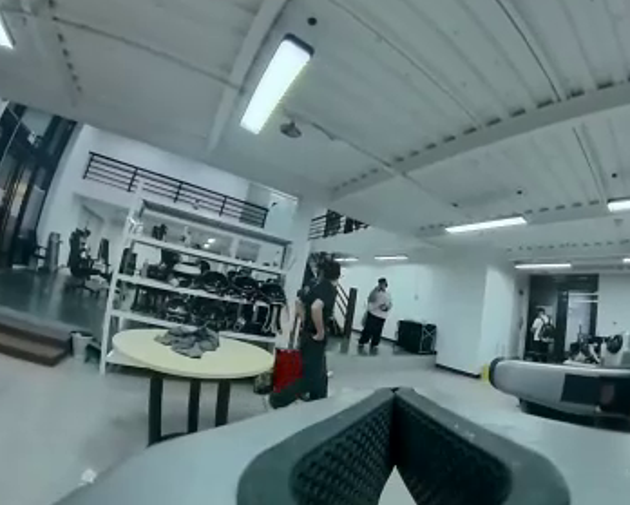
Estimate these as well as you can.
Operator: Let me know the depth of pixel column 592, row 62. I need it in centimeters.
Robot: Approximately 93.7 cm.
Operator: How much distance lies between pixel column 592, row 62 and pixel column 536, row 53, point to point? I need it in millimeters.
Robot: Approximately 394 mm.
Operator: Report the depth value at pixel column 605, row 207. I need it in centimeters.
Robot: Approximately 214.7 cm.
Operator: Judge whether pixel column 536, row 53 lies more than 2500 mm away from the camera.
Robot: No.
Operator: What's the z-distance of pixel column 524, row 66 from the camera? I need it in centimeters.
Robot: Approximately 126.1 cm.
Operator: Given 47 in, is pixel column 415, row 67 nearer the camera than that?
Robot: No.
